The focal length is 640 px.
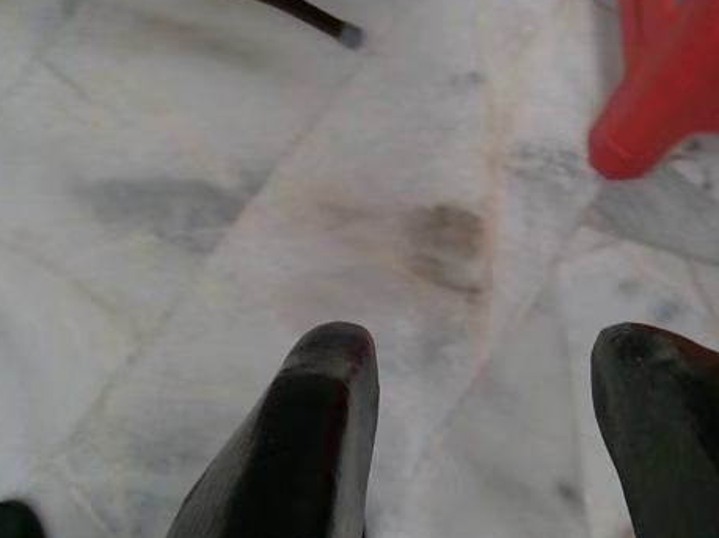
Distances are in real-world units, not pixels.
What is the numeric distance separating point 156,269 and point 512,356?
15.98 inches

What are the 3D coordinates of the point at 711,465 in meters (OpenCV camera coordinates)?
(0.037, 0.020, 0.063)

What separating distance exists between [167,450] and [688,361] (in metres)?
0.66

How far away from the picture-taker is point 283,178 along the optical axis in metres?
0.74

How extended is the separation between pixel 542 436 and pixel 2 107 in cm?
74.5

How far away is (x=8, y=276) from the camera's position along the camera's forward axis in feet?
2.39

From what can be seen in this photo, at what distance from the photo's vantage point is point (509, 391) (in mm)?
672

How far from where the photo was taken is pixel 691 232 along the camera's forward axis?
0.71 meters

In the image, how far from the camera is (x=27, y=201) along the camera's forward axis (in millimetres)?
754

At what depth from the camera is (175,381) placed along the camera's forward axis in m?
0.69

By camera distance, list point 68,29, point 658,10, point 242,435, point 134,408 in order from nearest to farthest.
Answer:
point 242,435 → point 658,10 → point 134,408 → point 68,29

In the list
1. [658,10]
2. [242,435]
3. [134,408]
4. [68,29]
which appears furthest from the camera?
[68,29]

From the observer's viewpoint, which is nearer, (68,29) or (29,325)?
(29,325)

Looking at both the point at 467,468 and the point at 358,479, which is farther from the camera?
the point at 467,468

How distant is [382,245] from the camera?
71.8cm

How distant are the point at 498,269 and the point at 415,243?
9.7cm

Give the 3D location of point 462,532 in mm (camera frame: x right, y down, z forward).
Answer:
(107, 273, 640)

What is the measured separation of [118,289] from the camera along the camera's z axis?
0.72m

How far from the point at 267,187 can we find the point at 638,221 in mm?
425

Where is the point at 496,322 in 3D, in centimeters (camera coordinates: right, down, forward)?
(15.2, 5.9, 69.1)

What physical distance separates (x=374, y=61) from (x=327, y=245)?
0.780 feet

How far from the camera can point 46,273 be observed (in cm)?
72.7

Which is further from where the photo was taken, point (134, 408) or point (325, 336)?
point (134, 408)
